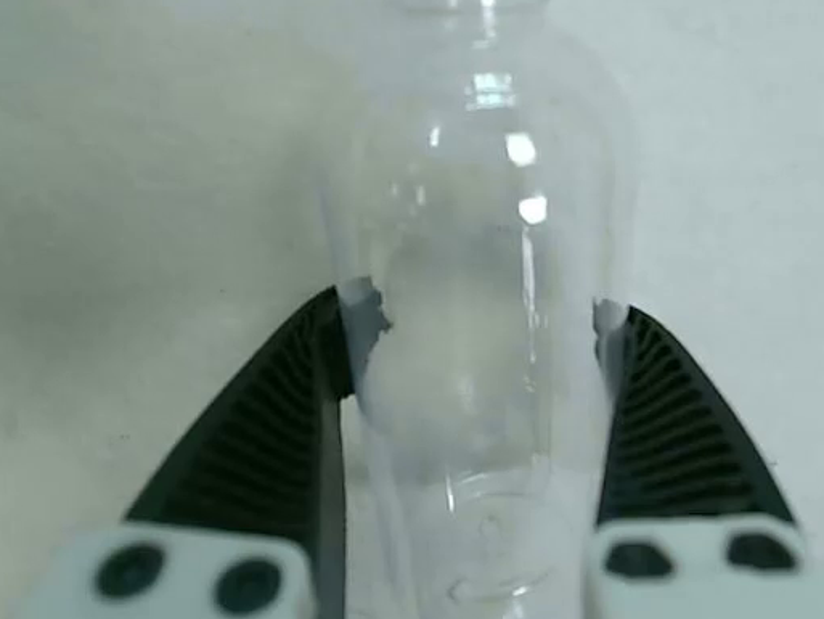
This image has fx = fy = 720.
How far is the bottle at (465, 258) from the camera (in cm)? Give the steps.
True span: about 5.7 cm
Opposite edges: (334, 253), (626, 265)
Span in the image = sqrt((626 - 334)^2 + (265 - 253)^2) = 292 px
Distance = focal length * true span / span in the image = 720 * 5.7 / 292 = 14.1 cm
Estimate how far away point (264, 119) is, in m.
0.122
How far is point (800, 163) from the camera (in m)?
0.141
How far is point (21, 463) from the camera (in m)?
0.134
